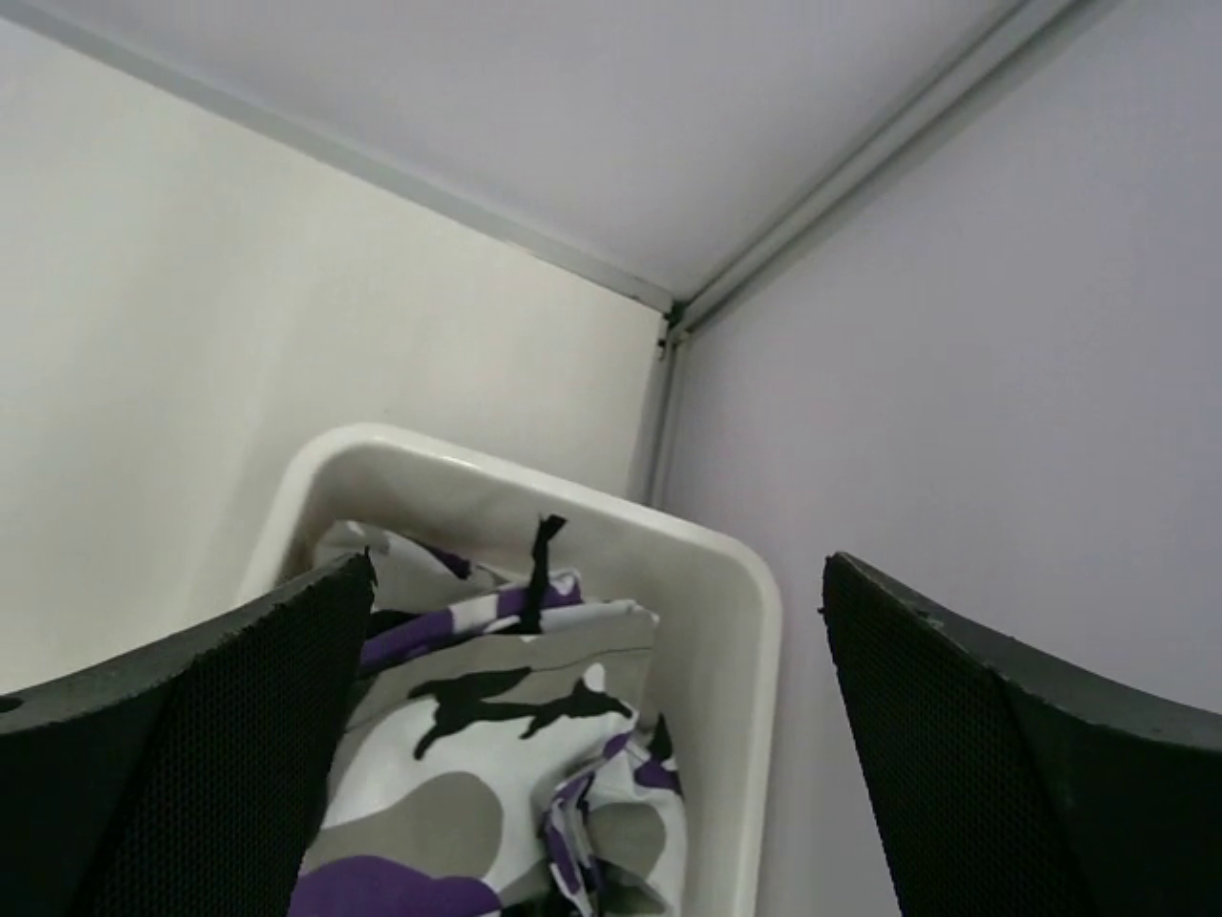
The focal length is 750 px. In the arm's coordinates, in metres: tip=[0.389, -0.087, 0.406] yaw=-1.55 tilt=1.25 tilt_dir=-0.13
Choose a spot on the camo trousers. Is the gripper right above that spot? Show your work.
Camo trousers: pixel (478, 698)
Spot straight below the gripper: (418, 647)
Gap right in the image ≈ 0.032 m
Gap up in the image ≈ -0.018 m
Image right, in the arm's axes = (cos(yaw), sin(yaw)) = (cos(-1.55), sin(-1.55)) = (0.021, -1.000)
Image up, in the arm's axes = (-sin(yaw), cos(yaw)) = (1.000, 0.021)
Move = gap right × image right + gap up × image up = 0.032 × (0.021, -1.000) + (-0.018) × (1.000, 0.021) = (-0.017, -0.032) m
Goal = tip + move = (0.389, -0.087) + (-0.017, -0.032) = (0.372, -0.119) m
Distance to move = √((-0.017)² + (-0.032)²) = 0.036 m
Lined up (within 0.02 m)? 0.036 ≥ 0.02, so no
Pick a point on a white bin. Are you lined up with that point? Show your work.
White bin: pixel (739, 631)
Spot straight below the gripper: (418, 647)
Gap right in the image ≈ 0.204 m
Gap up in the image ≈ 0.027 m
Image right, in the arm's axes = (cos(yaw), sin(yaw)) = (cos(-1.55), sin(-1.55)) = (0.021, -1.000)
Image up, in the arm's axes = (-sin(yaw), cos(yaw)) = (1.000, 0.021)
Move = gap right × image right + gap up × image up = 0.204 × (0.021, -1.000) + 0.027 × (1.000, 0.021) = (0.031, -0.203) m
Goal = tip + move = (0.389, -0.087) + (0.031, -0.203) = (0.420, -0.290) m
Distance to move = √(0.031² + (-0.203)²) = 0.205 m
Lined up (within 0.02 m)? 0.205 ≥ 0.02, so no
